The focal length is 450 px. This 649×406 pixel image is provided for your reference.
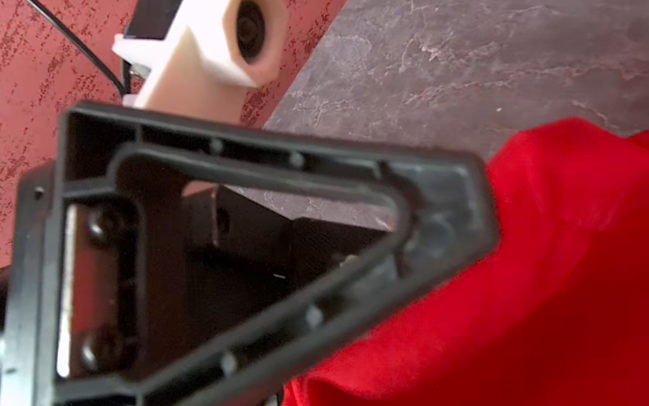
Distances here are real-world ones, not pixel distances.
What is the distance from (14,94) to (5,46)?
0.041 meters

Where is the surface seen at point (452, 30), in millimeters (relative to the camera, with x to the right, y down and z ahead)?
(85, -108, 306)

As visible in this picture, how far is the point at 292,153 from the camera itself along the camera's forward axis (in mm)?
79

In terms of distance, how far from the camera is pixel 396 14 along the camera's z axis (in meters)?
0.363

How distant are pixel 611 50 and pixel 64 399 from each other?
25.1cm

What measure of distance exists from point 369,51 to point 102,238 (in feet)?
1.056

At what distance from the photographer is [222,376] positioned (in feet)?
0.239

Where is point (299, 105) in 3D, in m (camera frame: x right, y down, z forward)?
(-0.025, -0.084, 0.417)

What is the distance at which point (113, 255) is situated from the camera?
0.280ft

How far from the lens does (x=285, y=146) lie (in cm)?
7.8

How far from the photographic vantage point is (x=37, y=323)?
0.246 ft

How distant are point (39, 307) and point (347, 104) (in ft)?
1.007

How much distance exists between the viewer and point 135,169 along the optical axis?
0.281 feet

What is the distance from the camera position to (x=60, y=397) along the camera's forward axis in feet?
0.229

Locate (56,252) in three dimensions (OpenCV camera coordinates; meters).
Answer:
(-0.048, 0.008, 0.078)

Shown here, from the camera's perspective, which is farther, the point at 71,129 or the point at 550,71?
the point at 550,71

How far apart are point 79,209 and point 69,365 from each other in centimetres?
2.6

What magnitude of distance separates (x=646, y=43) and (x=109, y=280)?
0.780 ft

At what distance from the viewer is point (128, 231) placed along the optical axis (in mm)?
87
